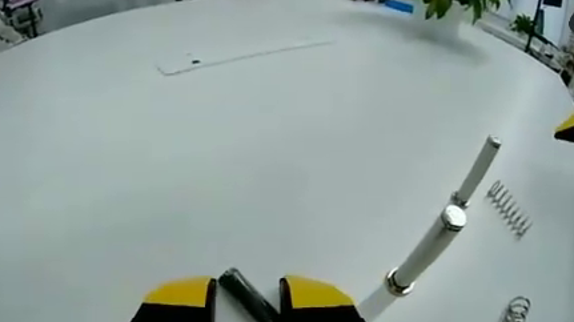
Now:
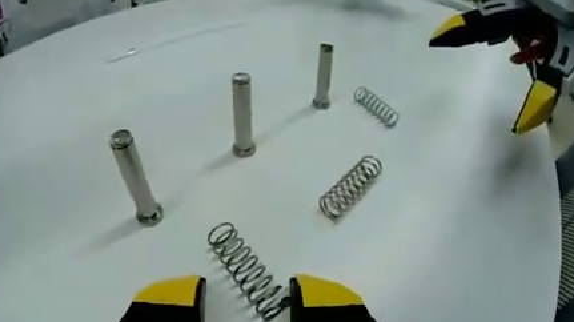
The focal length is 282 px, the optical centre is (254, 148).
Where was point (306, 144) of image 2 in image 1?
[456, 269]
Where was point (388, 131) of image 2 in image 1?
[517, 242]
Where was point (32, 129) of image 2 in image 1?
[57, 174]
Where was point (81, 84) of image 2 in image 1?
[128, 105]
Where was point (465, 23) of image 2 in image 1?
out of view
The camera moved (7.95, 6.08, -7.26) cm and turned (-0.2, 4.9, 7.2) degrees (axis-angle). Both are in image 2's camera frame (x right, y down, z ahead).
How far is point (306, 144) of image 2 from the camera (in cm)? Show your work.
Same point in image 1: (456, 269)
Lens distortion: too large to triangulate
Estimated depth ≈ 20.9 cm
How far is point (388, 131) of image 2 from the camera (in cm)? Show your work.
Same point in image 1: (517, 242)
Lens distortion: too large to triangulate
Estimated depth ≈ 22.3 cm
